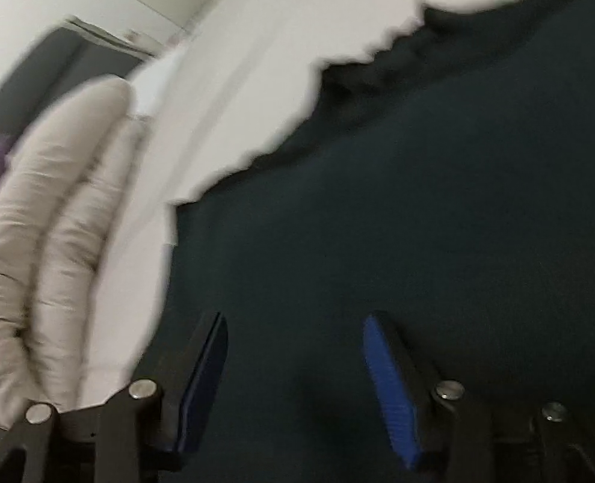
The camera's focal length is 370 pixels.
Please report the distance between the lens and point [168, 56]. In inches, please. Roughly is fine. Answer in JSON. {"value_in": 50}
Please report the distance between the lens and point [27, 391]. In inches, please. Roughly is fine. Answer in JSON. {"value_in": 19}
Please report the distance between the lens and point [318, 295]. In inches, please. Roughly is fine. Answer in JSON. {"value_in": 7}
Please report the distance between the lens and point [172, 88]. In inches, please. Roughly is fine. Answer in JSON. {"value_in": 36}
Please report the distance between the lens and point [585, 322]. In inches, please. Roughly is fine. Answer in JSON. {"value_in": 4}
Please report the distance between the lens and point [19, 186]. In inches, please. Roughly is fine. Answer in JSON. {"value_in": 26}
